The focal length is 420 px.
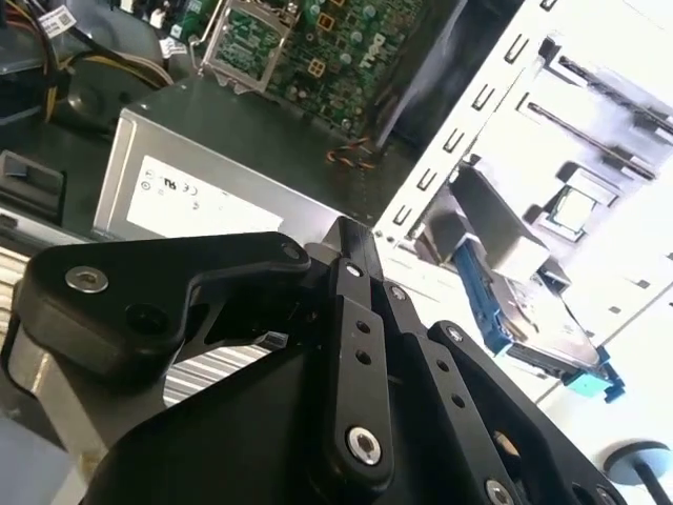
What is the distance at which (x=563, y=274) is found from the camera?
39.7 centimetres

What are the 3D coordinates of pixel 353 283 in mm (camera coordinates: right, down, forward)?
(5, 8, 111)

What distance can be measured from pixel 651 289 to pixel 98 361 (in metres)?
0.541

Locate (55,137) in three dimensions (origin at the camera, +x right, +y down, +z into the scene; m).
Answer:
(-0.220, -0.090, 0.323)

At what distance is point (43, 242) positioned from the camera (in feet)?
0.760

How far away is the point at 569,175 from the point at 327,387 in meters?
0.370

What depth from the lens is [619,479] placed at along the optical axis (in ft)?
6.589

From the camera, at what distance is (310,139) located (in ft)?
1.030

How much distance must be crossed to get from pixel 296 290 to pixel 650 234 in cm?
44.6

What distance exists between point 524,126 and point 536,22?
0.198 meters

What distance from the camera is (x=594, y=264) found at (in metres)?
0.432

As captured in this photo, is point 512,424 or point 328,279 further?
point 328,279

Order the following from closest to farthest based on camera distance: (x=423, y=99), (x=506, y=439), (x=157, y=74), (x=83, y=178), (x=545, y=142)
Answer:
(x=506, y=439) < (x=423, y=99) < (x=83, y=178) < (x=157, y=74) < (x=545, y=142)

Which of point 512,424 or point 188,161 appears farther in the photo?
point 188,161

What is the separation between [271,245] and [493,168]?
314 mm

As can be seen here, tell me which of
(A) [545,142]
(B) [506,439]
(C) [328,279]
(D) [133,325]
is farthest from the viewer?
(A) [545,142]

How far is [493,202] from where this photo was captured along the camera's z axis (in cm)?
30.9

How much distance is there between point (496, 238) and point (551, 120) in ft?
0.464

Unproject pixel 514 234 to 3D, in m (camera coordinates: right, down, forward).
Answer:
(0.112, -0.011, 0.259)

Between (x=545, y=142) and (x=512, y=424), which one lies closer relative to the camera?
(x=512, y=424)

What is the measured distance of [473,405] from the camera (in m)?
0.083

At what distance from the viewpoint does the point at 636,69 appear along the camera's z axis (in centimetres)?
33.3

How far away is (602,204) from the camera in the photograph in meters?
0.381
